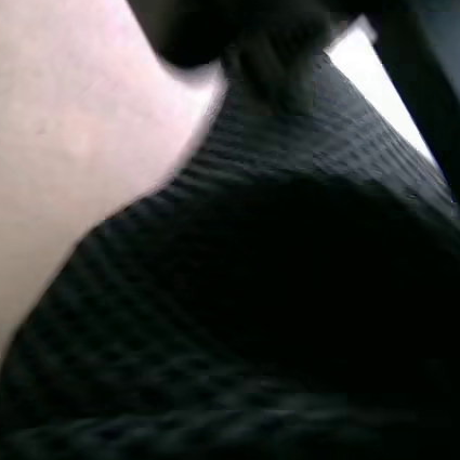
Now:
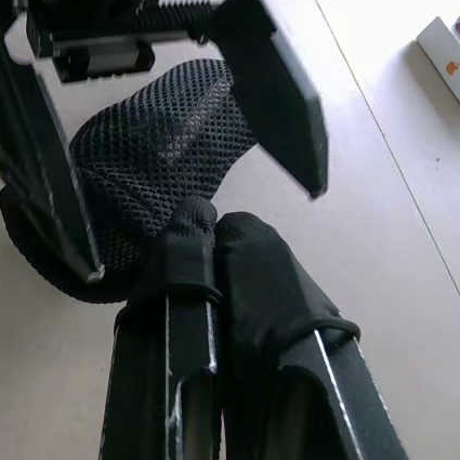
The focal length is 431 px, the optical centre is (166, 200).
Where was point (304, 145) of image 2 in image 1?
moved
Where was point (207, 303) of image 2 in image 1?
on the gripper
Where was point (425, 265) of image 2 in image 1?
out of view
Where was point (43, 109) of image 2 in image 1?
moved
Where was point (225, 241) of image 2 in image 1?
on the gripper
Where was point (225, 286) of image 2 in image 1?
on the gripper
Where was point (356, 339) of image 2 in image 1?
on the gripper
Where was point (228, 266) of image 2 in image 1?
on the gripper
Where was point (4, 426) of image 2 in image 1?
out of view
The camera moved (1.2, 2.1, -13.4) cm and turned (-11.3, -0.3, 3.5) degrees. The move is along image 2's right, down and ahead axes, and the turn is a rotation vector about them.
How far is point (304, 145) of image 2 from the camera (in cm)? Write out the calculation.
Same point in image 1: it moved, so can't triangulate
Estimated depth ~ 13.5 cm
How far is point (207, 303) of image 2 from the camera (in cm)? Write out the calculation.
Same point in image 1: it moves with the camera, so can't triangulate
Estimated depth ~ 6.2 cm
